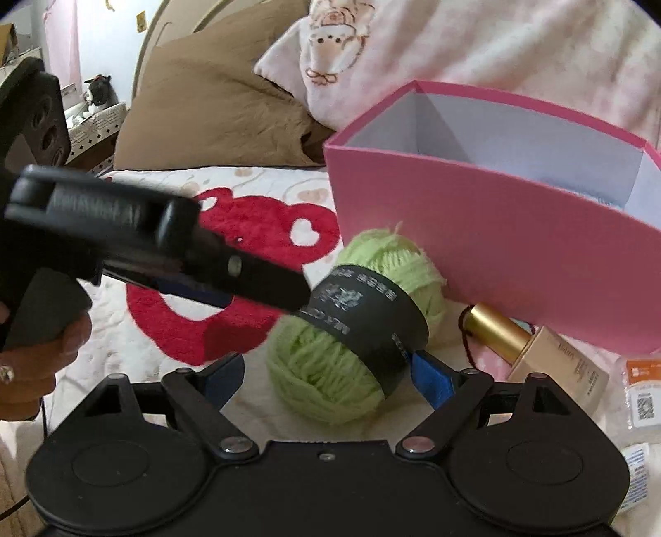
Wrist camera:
Query: Depth check: which is nearer the camera, the spot at pixel column 398, row 226 or the spot at pixel column 219, row 105?
Result: The spot at pixel column 398, row 226
Query: dist the spot at pixel column 384, row 216 to the spot at pixel column 505, row 169?
Result: Around 21.5 cm
Query: Tell me the distance from the viewpoint to the spot at pixel column 224, row 52.
Result: Around 38.0 cm
Query: Can you tell me which is farther away, the spot at pixel column 279, row 472 or the spot at pixel column 384, row 216?
Result: The spot at pixel column 384, row 216
